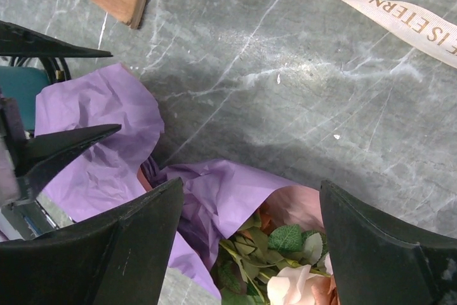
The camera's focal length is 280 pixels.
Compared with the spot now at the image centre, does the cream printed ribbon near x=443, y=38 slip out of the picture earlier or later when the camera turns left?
earlier
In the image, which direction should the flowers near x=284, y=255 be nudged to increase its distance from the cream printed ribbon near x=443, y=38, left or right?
left
